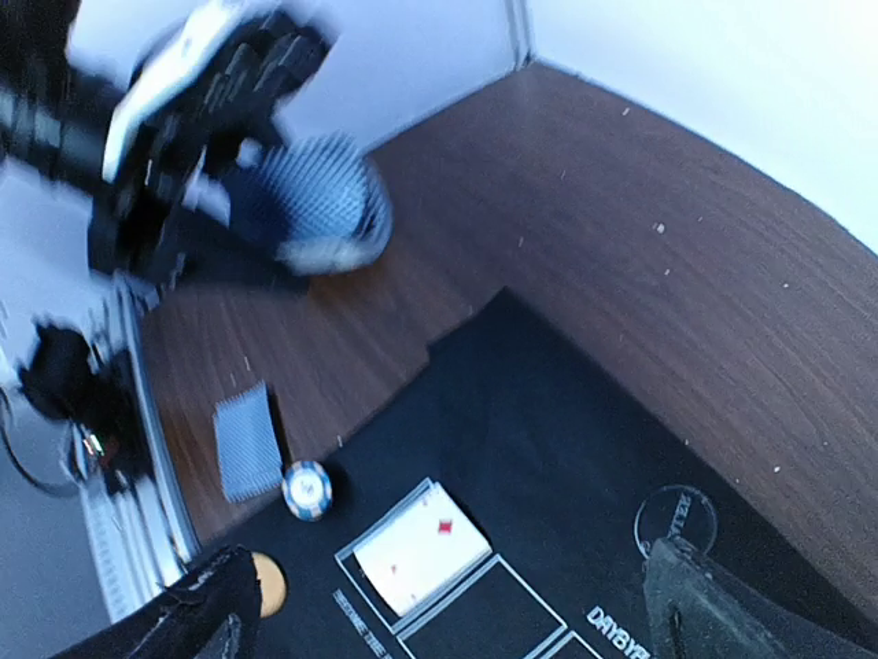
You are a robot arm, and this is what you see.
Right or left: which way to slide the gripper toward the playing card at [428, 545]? Left!
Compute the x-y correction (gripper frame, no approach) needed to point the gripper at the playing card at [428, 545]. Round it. Left: 1 cm, down: 18 cm.
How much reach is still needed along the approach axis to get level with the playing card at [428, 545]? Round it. 16 cm.
